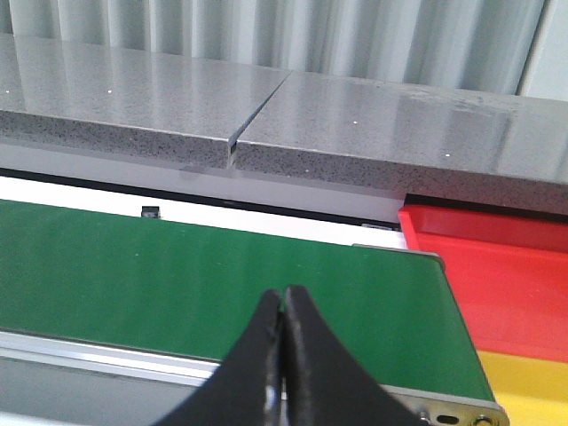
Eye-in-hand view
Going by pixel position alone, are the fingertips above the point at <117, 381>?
yes

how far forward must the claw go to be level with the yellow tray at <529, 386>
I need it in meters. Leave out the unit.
0.164

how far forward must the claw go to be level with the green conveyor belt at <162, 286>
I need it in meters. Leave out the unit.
0.167

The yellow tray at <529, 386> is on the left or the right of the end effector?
right

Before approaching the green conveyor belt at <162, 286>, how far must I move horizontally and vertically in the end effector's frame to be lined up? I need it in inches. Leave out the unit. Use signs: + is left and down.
+3.4, +3.6

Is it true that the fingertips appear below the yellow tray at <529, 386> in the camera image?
no

